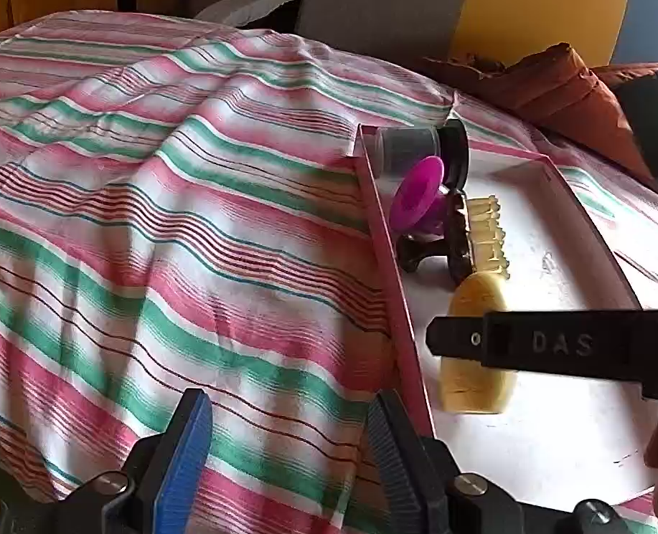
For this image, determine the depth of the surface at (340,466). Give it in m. 0.184
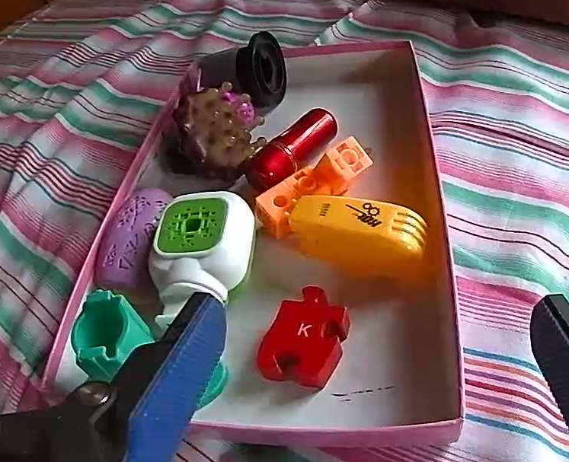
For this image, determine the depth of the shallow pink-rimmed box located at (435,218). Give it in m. 0.232
